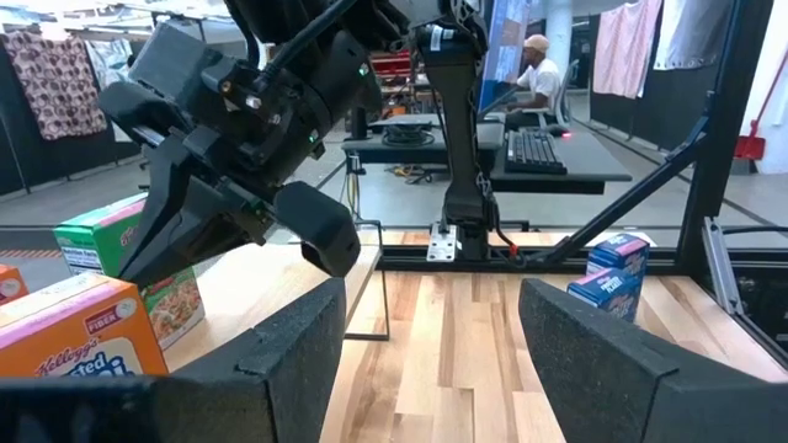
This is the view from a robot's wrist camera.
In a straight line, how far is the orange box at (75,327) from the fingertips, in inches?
6.9 in

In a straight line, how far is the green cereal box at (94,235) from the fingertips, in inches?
11.0 in

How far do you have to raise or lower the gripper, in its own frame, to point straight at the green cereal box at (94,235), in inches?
down by 1.8 in

